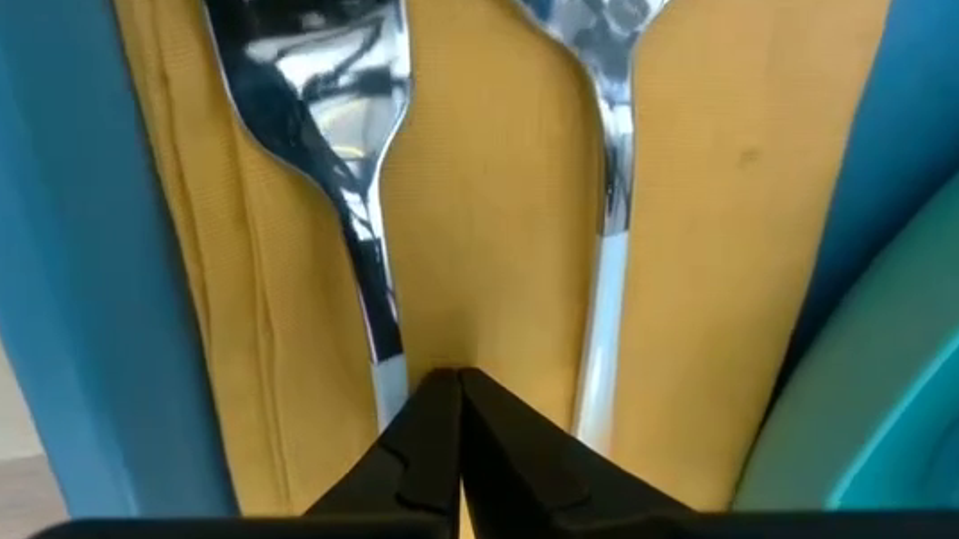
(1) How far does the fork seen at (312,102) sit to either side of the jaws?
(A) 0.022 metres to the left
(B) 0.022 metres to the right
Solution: A
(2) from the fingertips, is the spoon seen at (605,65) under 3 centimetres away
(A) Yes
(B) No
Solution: B
